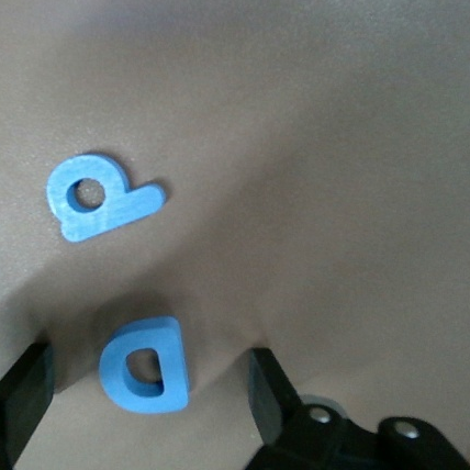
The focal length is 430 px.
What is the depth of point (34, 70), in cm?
13.1
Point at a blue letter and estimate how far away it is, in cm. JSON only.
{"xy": [150, 333], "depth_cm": 13.8}
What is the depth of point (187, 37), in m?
0.127
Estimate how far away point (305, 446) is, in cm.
9.4
